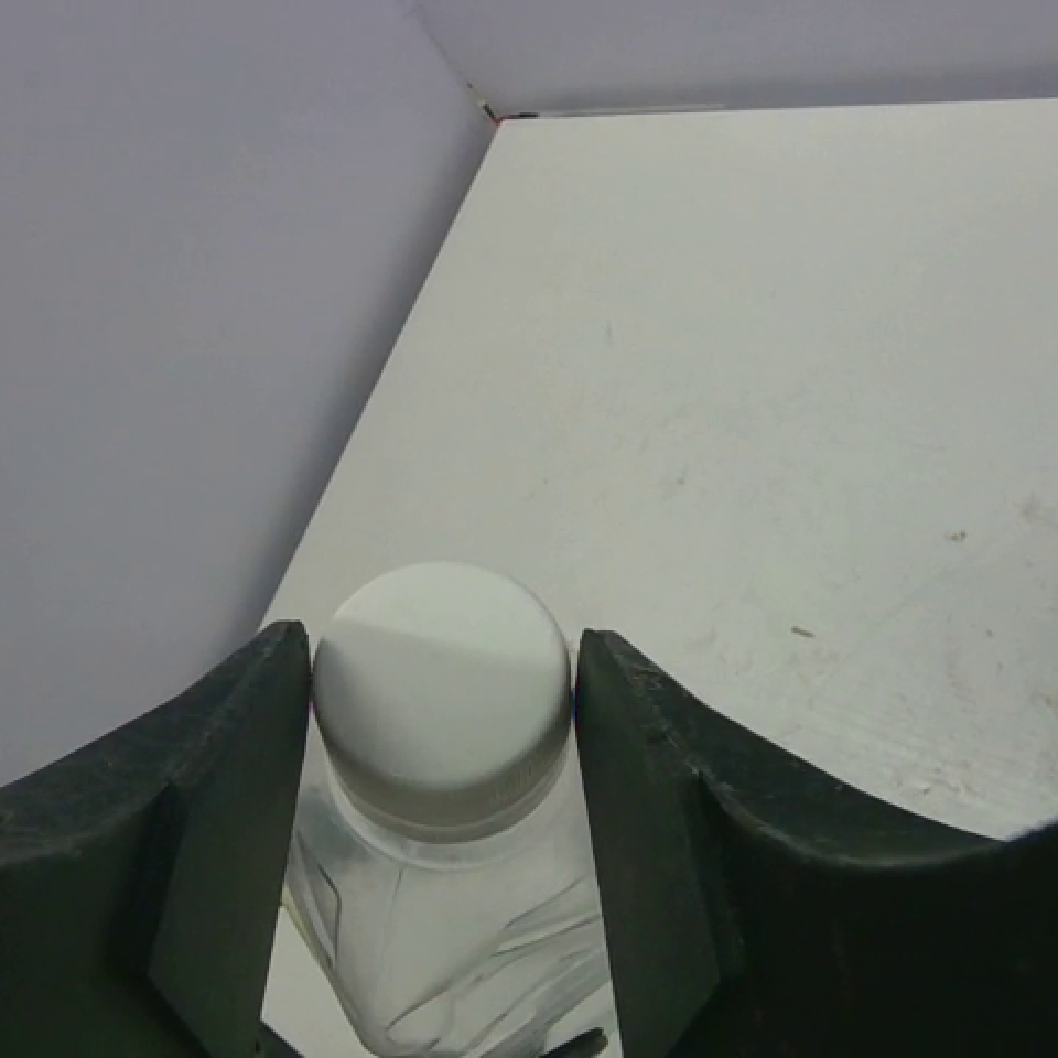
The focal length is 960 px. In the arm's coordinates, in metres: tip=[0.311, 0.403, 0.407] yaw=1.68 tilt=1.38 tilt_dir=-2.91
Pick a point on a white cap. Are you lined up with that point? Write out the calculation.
White cap: at (441, 655)
Where the gripper would land if lowered straight down: (438, 644)
Error right in the image: about 0.001 m
Error up in the image: about -0.002 m
Image right, in the arm's axes = (cos(yaw), sin(yaw)) = (cos(1.68), sin(1.68)) = (-0.109, 0.994)
Image up, in the arm's axes = (-sin(yaw), cos(yaw)) = (-0.994, -0.109)
Move = error right * image right + error up * image up = 0.001 * (-0.109, 0.994) + (-0.002) * (-0.994, -0.109) = (0.002, 0.001) m
Goal = tip + move = (0.311, 0.403) + (0.002, 0.001) = (0.313, 0.404) m
Distance to move = sqrt(0.002^2 + 0.001^2) = 0.002 m
Lined up (within 0.02 m)? 0.002 < 0.02, so yes
